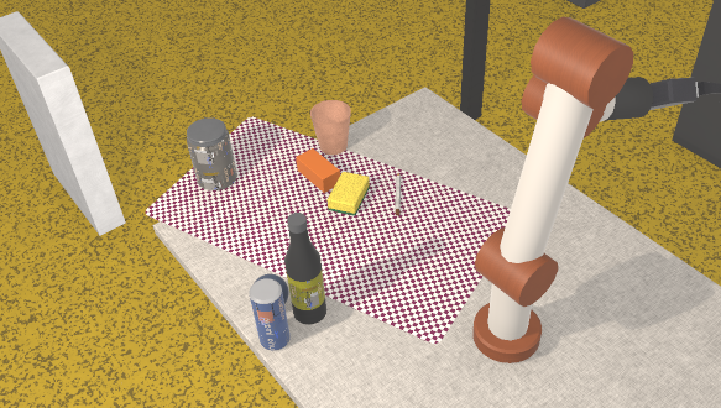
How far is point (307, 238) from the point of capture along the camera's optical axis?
1.26 m

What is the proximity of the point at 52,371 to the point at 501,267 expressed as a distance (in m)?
1.68

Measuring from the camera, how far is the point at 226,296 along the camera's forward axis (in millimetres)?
1436

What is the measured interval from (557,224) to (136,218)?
1.75 m

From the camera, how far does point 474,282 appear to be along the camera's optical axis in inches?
56.40

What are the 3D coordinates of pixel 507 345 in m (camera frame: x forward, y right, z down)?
(1.287, 0.240, 0.231)

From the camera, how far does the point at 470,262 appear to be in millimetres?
1468

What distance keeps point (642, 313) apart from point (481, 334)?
294mm

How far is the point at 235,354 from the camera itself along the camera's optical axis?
237.2 centimetres

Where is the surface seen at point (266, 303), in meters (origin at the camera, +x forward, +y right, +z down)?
(1.251, -0.150, 0.159)

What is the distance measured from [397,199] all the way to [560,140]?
57.5 cm

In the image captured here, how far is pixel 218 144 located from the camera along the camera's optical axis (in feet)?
5.15

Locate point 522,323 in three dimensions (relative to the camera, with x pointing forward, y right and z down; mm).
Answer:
(1270, 261, 192)

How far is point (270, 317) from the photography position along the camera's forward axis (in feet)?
4.18

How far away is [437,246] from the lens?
4.925 feet

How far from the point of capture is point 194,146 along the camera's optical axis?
5.146 feet
